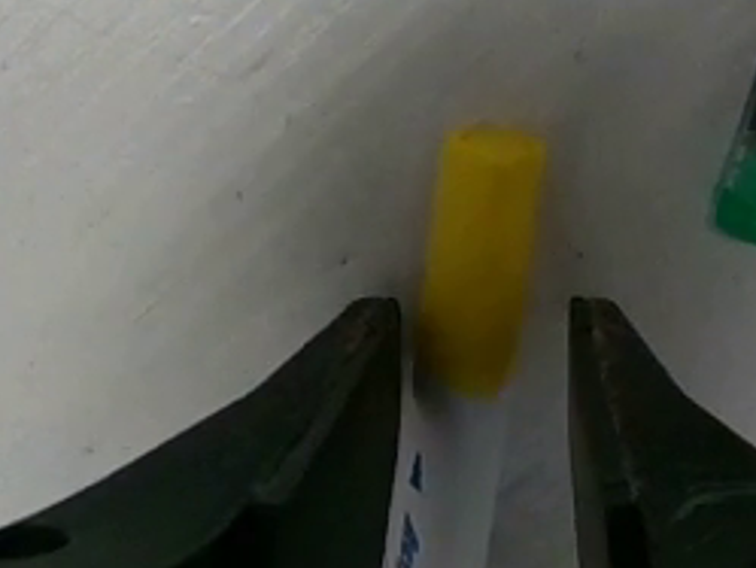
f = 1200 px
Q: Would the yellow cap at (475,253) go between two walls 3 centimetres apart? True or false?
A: true
